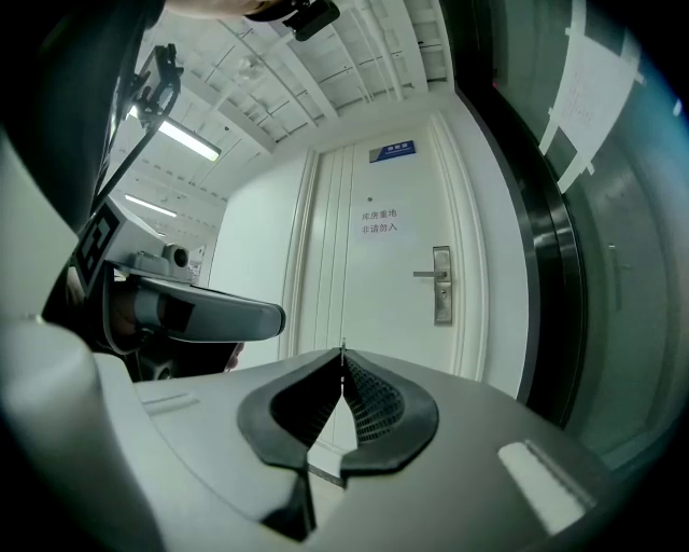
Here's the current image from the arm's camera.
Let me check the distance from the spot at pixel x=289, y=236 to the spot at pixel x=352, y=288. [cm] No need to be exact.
The spot at pixel x=352, y=288 lies at a distance from the spot at pixel x=289, y=236 of about 56 cm.
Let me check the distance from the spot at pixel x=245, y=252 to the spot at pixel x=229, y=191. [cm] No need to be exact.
The spot at pixel x=229, y=191 lies at a distance from the spot at pixel x=245, y=252 of about 206 cm.
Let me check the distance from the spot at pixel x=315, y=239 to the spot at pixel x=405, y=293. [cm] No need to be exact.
The spot at pixel x=405, y=293 lies at a distance from the spot at pixel x=315, y=239 of about 61 cm.
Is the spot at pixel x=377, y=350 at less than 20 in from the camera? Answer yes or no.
No.
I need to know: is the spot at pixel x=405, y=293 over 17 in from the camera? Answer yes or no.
Yes.
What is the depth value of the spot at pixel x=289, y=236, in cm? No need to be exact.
From the viewpoint of this photo, the spot at pixel x=289, y=236 is 103 cm away.
